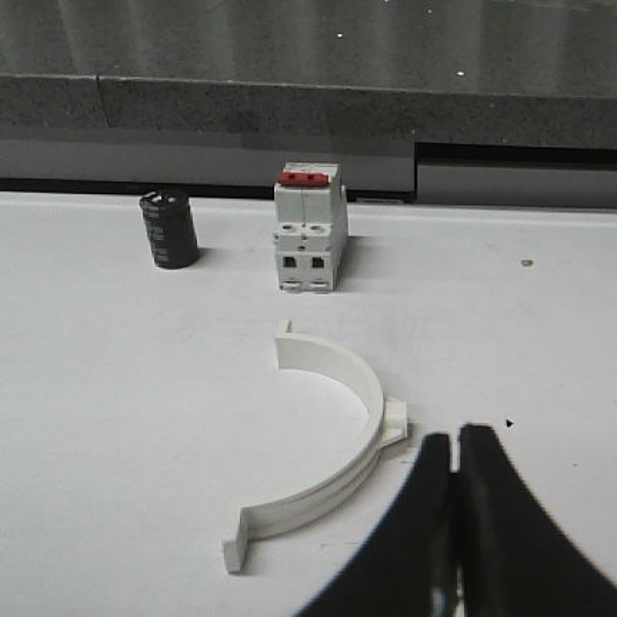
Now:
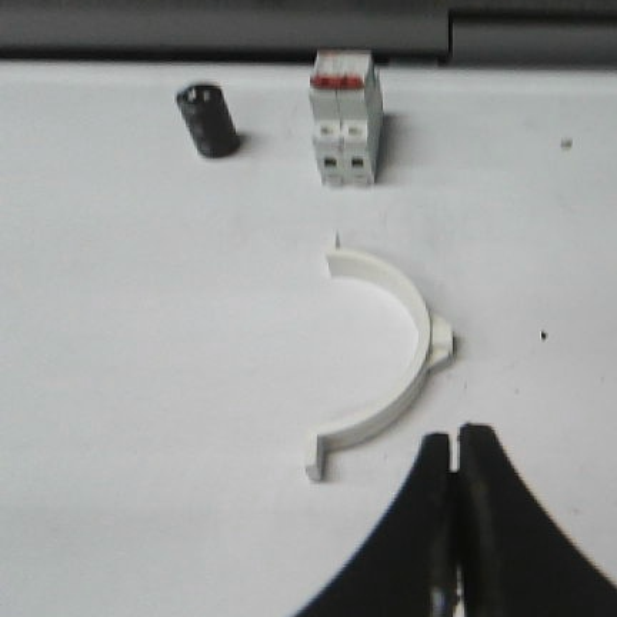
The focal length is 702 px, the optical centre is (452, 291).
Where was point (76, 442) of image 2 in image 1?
out of view
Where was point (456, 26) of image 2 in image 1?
[421, 166]
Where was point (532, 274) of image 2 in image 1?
[495, 368]
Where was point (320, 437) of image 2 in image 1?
[246, 512]
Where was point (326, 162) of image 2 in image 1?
[285, 261]
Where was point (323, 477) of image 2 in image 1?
[243, 568]
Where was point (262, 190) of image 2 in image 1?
[215, 293]
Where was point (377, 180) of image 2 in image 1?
[337, 288]
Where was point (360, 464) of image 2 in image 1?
[290, 554]
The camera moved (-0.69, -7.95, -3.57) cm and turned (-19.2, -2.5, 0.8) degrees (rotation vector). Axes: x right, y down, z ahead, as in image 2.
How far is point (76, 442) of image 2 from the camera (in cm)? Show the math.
Match in image 1: out of view, so can't triangulate
Depth: about 36.1 cm
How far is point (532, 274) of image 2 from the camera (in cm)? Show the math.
Match in image 1: (495, 368)
Lens distortion: small
Without the rotation = (495, 368) rotated by (19.2, 2.5, -0.8) degrees = (527, 129)
Disparity in y = 129 - 274 = -145 px
Pixels from centre = 129 - 291 = -162 px
Depth = (focal length * move down - pixels from centre * move ahead) / disparity = (702 * (-7.95) - (-162) * (-3.57)) / (-145) = (-5580.9 - 578.34) / (-145) = -6159.24 / (-145) = 42.5 cm
